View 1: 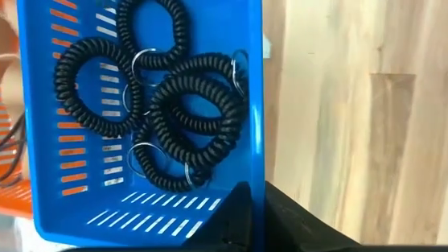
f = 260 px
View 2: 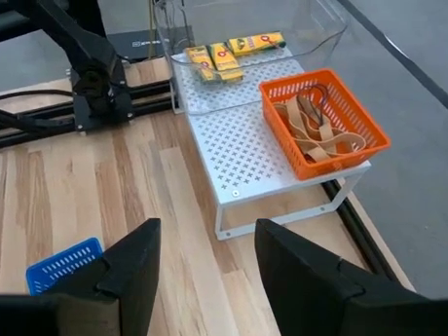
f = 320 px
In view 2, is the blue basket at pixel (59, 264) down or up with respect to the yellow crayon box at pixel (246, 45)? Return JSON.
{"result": "down"}
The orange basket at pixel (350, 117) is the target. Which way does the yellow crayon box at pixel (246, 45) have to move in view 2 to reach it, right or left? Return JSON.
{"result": "right"}
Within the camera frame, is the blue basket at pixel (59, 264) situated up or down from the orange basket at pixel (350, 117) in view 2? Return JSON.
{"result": "down"}
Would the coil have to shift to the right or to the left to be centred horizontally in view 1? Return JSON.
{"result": "right"}
